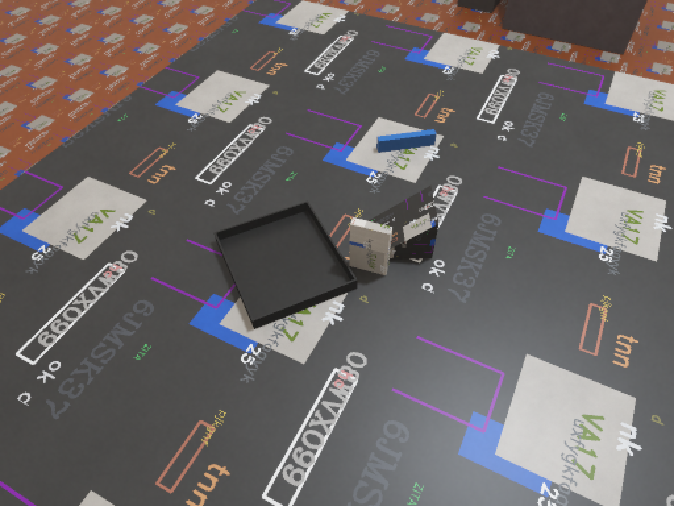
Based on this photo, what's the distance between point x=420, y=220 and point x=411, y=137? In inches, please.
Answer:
7in
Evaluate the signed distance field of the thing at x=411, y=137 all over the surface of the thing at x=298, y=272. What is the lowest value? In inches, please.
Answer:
6in
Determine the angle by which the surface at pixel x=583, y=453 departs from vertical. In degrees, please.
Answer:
90°
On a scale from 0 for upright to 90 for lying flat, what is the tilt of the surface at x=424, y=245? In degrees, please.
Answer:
0°
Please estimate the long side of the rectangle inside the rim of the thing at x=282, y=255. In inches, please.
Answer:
5in
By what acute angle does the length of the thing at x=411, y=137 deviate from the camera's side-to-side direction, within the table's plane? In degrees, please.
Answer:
11°
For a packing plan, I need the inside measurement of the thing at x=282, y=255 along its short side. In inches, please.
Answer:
5in
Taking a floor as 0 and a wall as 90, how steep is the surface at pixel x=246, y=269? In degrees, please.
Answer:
0°
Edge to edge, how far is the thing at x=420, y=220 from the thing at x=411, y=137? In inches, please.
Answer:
5in
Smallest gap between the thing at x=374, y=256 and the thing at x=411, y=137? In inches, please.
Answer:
8in
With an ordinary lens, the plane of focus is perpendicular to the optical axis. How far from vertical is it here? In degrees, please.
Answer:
50°
